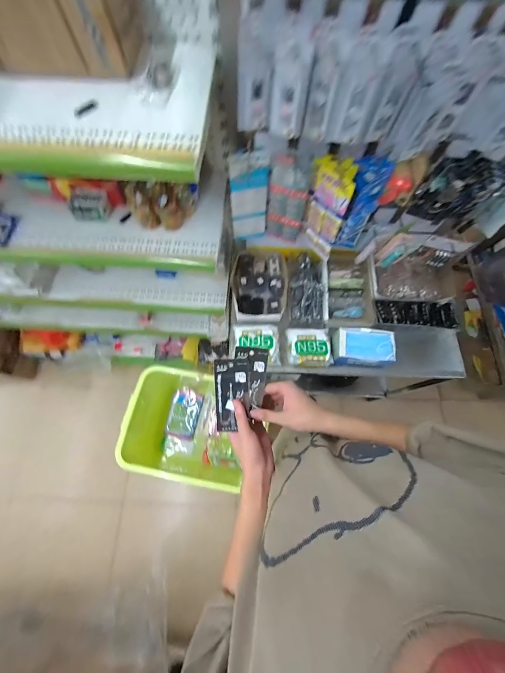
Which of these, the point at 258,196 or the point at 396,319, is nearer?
the point at 258,196

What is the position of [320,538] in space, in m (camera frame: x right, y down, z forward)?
(0.072, 0.216, 0.282)

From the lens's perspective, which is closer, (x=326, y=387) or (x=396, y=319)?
(x=396, y=319)

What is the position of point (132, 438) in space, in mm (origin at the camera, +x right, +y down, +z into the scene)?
(-504, 428, 1104)

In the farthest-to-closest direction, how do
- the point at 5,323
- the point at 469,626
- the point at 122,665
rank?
the point at 5,323 → the point at 122,665 → the point at 469,626

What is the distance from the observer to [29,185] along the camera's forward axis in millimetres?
751

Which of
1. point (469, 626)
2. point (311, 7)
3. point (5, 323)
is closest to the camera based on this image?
point (469, 626)

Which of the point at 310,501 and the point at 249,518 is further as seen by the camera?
the point at 249,518

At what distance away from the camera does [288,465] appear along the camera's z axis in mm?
445

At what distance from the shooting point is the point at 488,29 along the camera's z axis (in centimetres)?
43.3

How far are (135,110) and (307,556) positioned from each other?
72.8 centimetres

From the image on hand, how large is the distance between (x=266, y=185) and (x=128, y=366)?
1.396 metres

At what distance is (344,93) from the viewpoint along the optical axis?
0.454 metres

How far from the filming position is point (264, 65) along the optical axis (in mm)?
429

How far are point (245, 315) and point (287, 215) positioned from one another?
13.72 inches

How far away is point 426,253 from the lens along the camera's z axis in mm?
917

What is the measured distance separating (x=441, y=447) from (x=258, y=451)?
0.288m

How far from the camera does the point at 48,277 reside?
0.959 metres

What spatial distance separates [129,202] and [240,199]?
0.964 ft

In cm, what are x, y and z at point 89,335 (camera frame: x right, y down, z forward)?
(-97.2, -0.8, 156.8)

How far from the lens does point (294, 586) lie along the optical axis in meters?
0.257

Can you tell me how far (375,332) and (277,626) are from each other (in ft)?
2.627

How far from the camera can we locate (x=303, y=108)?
0.478 meters
